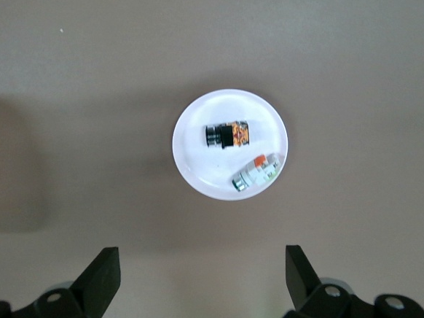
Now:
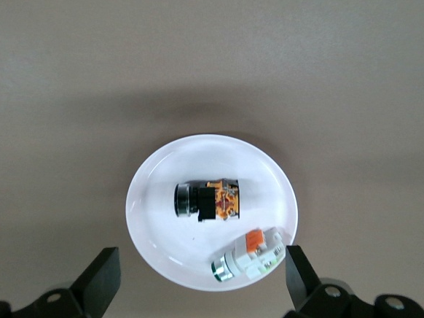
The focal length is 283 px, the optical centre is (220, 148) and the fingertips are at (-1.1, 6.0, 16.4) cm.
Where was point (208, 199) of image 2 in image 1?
[228, 135]
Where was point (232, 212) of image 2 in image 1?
[244, 141]
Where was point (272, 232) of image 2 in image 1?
[271, 155]
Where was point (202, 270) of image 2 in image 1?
[226, 188]
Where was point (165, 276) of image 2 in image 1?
[200, 191]
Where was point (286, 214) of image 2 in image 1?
[280, 143]
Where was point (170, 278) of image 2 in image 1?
[204, 193]
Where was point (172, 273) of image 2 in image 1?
[205, 190]
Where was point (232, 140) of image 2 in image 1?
[241, 93]
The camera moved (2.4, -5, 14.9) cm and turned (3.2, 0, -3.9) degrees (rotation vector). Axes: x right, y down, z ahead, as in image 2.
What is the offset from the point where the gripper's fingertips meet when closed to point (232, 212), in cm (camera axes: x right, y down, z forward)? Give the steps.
Match in image 1: (244, 141)
Lens distortion: small
Without the rotation = (244, 141) rotated by (-3.2, 0, 3.9) degrees = (244, 158)
Shift in y = 158 - 212 = -54 px
Pixels from centre = 158 - 148 = 10 px
Depth = (focal length × move down - pixels from centre × move ahead) / shift = (283 × (-5) - 10 × 14.9) / (-54) = (-1415 - 149) / (-54) = -1564 / (-54) = 29.0 cm
Right of the camera = (x - centre x) × depth / focal length = (232 - 220) × 29.0 / 283 = 1.2 cm
Down from the camera = (y - centre y) × depth / focal length = (212 - 148) × 29.0 / 283 = 6.6 cm
From the fingertips = (right, down, depth) - fingertips = (1.2, 6.6, 29.0) - (-1.1, 6.0, 16.4) = (2.3, 0.6, 12.6) cm
Between the fingers? no
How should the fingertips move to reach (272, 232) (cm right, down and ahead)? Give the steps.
Match in image 1: (271, 155)
Lens distortion: small
Without the rotation = (271, 155) rotated by (-3.2, 0, 3.9) degrees = (270, 174)
Shift in y = 174 - 232 = -58 px
Pixels from centre = 174 - 148 = 26 px
Depth = (focal length × move down - pixels from centre × move ahead) / shift = (283 × (-5) - 26 × 14.9) / (-58) = (-1415 - 387.4) / (-58) = -1802.4 / (-58) = 31.1 cm
Right of the camera = (x - centre x) × depth / focal length = (272 - 220) × 31.1 / 283 = 5.7 cm
Down from the camera = (y - centre y) × depth / focal length = (232 - 148) × 31.1 / 283 = 9.2 cm
From the fingertips = (right, down, depth) - fingertips = (5.7, 9.2, 31.1) - (-1.1, 6.0, 16.4) = (6.8, 3.2, 14.7) cm
Between the fingers? no
